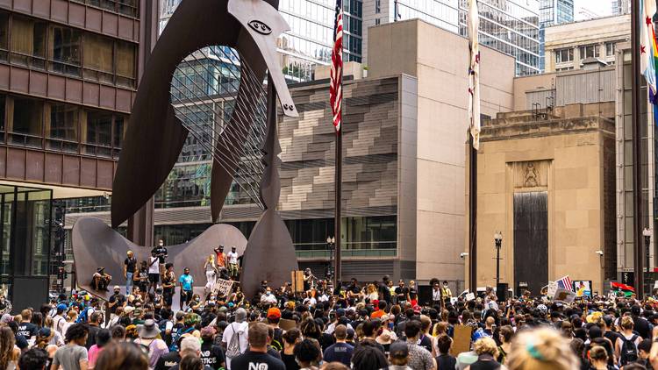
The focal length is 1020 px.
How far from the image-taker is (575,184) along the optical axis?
71.4 m

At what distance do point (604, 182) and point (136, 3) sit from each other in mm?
37970

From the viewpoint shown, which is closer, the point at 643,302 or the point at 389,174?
the point at 643,302

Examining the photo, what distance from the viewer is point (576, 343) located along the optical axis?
11.8 meters

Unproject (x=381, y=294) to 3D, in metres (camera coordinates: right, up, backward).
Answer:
(1.54, -3.22, -30.03)

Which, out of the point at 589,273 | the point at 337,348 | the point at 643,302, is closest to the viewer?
the point at 337,348

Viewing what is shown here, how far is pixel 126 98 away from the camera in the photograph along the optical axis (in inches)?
1841

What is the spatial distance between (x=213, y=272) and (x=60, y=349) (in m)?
27.0

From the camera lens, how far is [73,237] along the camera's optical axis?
125 ft

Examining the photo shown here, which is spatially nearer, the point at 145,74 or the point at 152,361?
the point at 152,361

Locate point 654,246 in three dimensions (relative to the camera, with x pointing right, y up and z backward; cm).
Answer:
(2169, -413, -6800)

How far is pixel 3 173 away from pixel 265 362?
1362 inches

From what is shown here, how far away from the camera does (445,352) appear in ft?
37.2

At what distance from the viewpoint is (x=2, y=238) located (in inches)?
1722

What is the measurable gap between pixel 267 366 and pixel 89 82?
37524 mm

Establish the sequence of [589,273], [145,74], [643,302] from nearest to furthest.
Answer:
[643,302] → [145,74] → [589,273]

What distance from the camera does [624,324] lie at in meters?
13.6

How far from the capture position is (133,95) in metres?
47.3

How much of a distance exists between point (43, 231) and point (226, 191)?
8.54 m

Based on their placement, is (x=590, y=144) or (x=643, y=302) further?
(x=590, y=144)

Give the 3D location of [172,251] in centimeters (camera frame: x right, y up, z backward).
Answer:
(-629, -266, -4094)

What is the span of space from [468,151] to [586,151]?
373 inches

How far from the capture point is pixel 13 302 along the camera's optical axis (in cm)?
4300
